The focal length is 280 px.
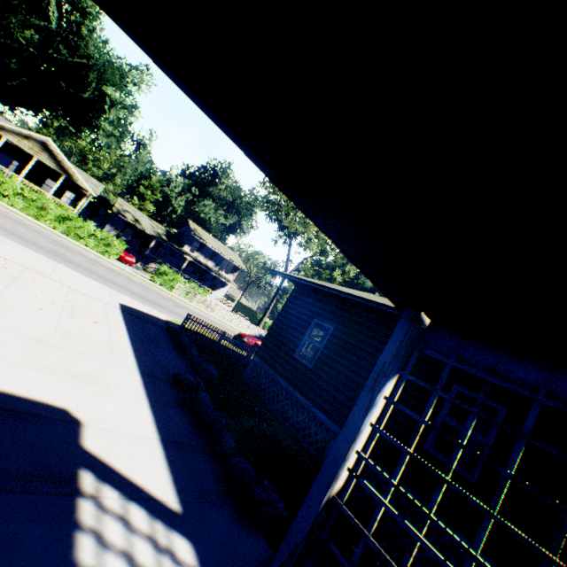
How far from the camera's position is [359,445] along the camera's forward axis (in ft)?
11.4

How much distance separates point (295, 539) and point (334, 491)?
685 mm

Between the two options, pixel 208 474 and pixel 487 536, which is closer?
pixel 208 474

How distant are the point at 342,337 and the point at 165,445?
20.0 ft

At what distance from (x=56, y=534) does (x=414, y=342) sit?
165 inches

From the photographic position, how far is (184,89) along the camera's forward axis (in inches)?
79.2

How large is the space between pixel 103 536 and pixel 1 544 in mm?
799

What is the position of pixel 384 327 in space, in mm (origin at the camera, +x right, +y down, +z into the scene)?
(2993, 1305, 8438)

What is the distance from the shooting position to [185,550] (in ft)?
10.2

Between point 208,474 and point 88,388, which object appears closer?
point 208,474

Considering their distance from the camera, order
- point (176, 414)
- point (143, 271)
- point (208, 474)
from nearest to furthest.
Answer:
point (208, 474) → point (176, 414) → point (143, 271)

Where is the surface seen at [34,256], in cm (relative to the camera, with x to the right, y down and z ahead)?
(-959, -104, 1095)

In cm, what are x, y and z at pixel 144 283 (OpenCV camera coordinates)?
(-1116, 4, 2281)

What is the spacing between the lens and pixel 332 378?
344 inches

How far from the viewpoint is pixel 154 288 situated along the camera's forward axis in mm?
23297

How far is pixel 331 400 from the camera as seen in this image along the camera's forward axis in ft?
27.5

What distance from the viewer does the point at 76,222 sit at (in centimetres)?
2216

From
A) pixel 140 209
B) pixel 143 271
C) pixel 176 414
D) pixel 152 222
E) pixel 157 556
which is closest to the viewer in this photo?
pixel 157 556

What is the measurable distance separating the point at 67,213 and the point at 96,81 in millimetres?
45093

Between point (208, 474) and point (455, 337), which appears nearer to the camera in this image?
point (455, 337)

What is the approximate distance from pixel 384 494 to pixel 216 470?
2.96 metres

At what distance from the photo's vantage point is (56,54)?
47.1 m

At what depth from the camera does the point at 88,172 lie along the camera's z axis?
78.4 metres
